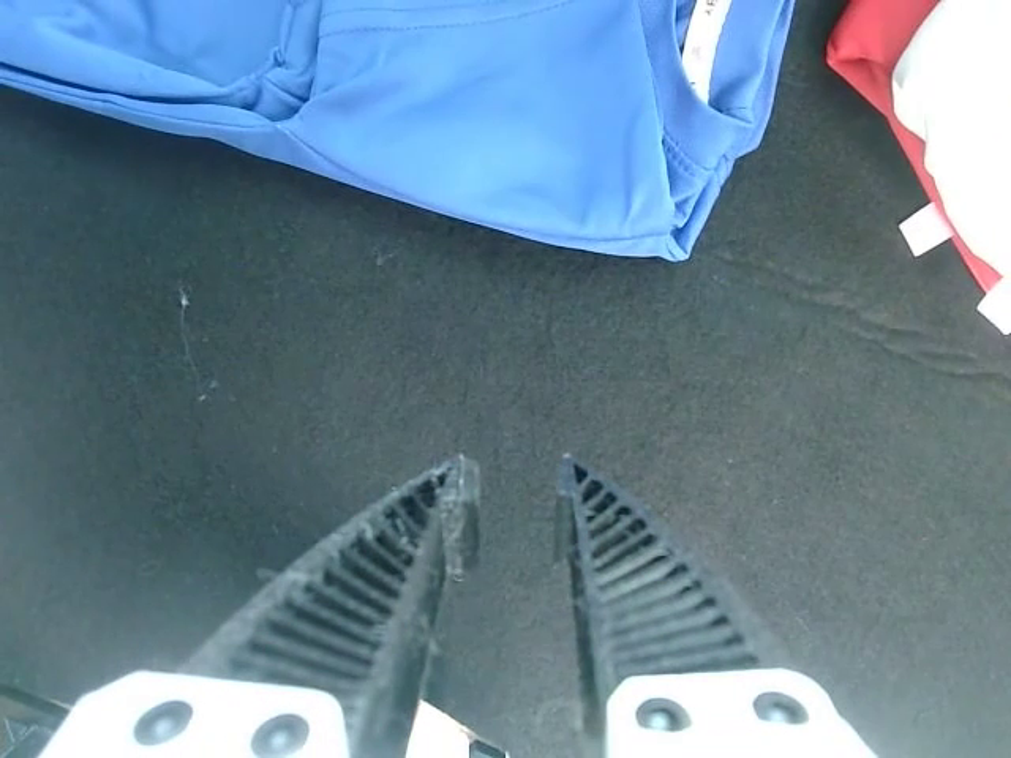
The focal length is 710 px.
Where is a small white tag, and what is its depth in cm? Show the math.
Position in the image: (924, 229)
Edges: (915, 213), (935, 247)
Size in the image = sqrt((935 - 915)^2 + (247 - 213)^2) = 39 px
Physical size: about 1.5 cm
Distance = focal length * physical size / size in the image = 710 * 1.5 / 39 = 27.3 cm
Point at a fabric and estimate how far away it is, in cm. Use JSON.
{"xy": [542, 119], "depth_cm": 26.3}
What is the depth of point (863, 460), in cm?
28.1
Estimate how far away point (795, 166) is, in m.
0.27
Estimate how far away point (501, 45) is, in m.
0.26
